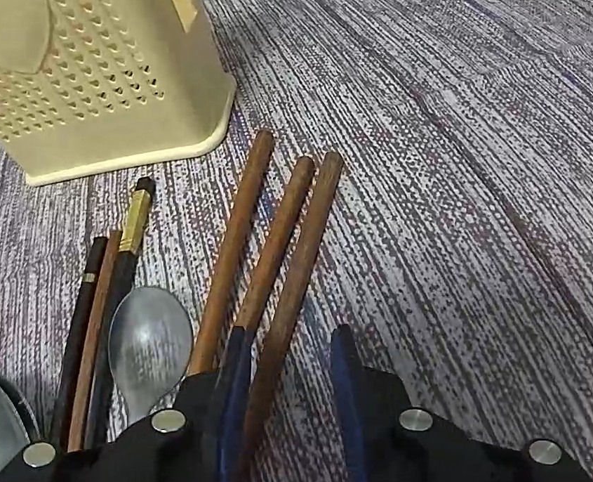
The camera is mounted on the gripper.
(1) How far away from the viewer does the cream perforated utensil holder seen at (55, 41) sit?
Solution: Around 0.142 meters
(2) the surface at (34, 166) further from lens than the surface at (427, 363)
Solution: Yes
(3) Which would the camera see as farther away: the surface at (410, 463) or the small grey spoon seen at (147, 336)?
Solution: The small grey spoon seen at (147, 336)
